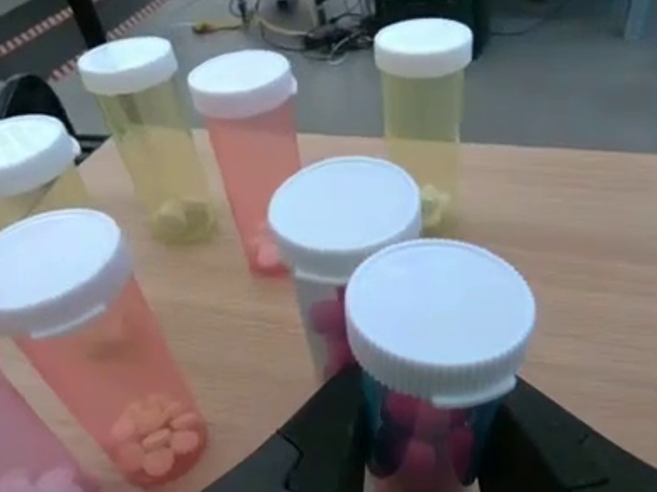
### A card covers exactly one half of the image, left or right. Which half must it be if the pink medicine bottle seen at (48, 285) is hidden?
left

### Scanning the photo from right to left, which object comes up first: the cap seen at (440, 306) or the pink medicine bottle seen at (48, 285)?
the cap

### Measuring sideways from the cap seen at (440, 306), which edge of the frame, right or left, could a ruler reach only in the longest distance?
left

